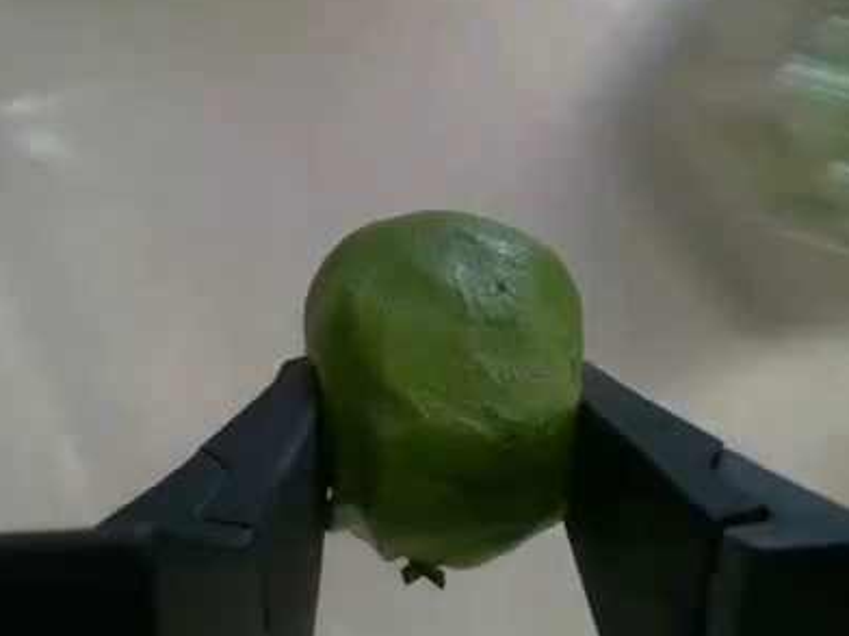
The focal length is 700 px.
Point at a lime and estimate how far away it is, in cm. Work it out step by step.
Pixel: (442, 303)
Opposite edges: (443, 213), (443, 565)
Apparent size = 565 − 213 = 352 px
Real size ≈ 4.6 cm
Distance from the camera = focal length × real size ÷ apparent size = 700 × 4.6 ÷ 352 = 9.1 cm
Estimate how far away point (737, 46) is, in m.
0.284
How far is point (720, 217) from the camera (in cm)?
25.9
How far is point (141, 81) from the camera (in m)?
0.237
